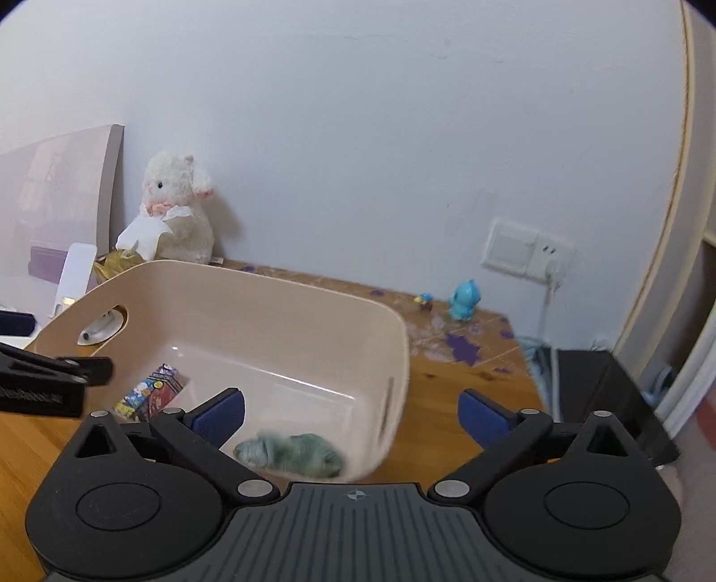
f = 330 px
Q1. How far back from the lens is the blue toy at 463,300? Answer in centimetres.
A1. approximately 54.4 centimetres

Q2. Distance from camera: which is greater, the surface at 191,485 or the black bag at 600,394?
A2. the black bag at 600,394

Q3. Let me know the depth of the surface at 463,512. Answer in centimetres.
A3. approximately 5.0 centimetres

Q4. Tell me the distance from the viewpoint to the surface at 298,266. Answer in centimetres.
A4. approximately 63.5 centimetres

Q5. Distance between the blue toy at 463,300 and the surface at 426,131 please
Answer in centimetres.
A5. approximately 29.2 centimetres

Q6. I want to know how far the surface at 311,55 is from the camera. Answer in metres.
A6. approximately 0.440 metres

